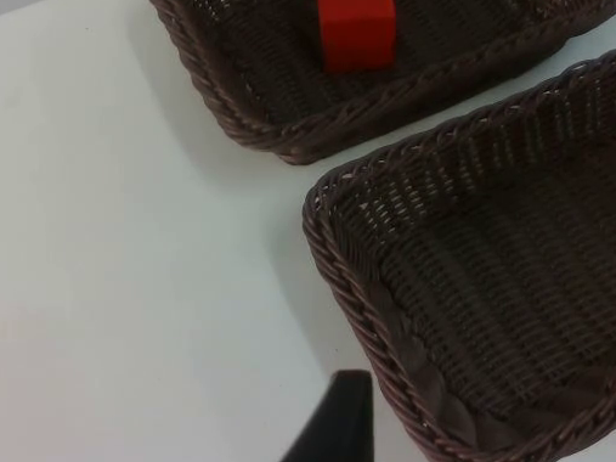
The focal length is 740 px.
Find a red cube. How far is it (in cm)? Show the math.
Pixel: (356, 7)
Endpoints: (320, 20), (395, 13)
Size in the image = √((395 − 320)² + (20 − 13)²) = 75 px
Actual size ≈ 4.9 cm
Distance = focal length × actual size / size in the image = 740 × 4.9 / 75 = 48.3 cm
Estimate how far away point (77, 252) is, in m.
0.472
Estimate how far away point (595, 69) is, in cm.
46.9
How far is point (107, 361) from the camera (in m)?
0.436
